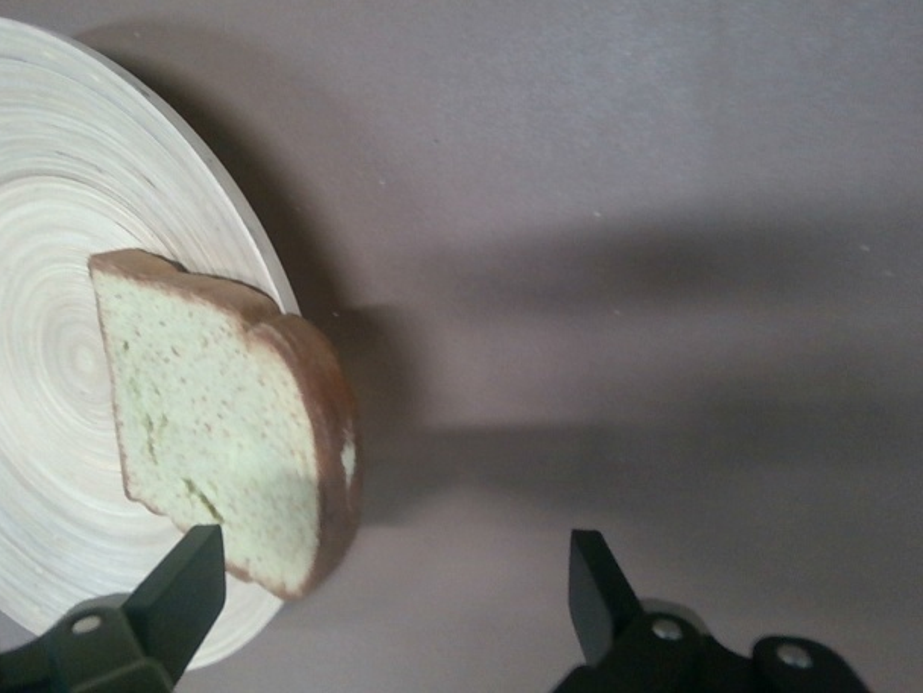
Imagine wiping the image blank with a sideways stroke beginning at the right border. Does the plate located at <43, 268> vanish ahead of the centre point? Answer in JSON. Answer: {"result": "no"}
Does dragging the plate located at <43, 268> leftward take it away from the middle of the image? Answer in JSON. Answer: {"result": "yes"}
